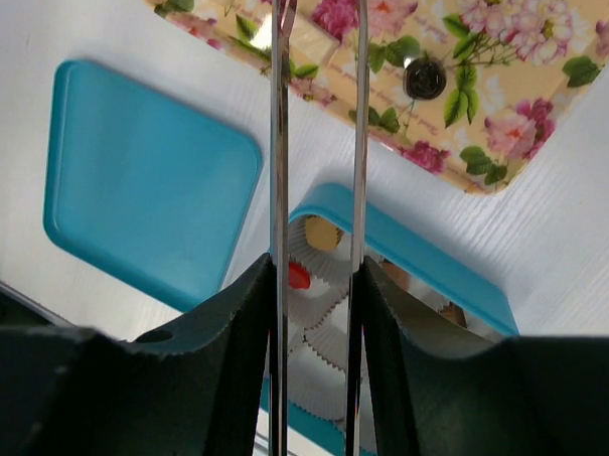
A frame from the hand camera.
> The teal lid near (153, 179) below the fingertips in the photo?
No.
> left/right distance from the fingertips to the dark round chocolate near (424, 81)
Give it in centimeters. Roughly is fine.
About 7 centimeters right, I think.
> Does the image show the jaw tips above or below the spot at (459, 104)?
In the image, the jaw tips are below the spot at (459, 104).
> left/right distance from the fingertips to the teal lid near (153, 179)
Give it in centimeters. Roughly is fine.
About 15 centimeters left, I think.
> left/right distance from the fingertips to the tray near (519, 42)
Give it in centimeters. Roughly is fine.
About 12 centimeters right, I think.
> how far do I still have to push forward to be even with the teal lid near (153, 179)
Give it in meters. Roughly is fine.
0.16 meters from the fingertips.
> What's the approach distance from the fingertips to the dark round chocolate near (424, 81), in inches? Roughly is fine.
Around 6 inches to go.
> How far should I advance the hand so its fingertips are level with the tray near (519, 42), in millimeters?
155 millimeters more.
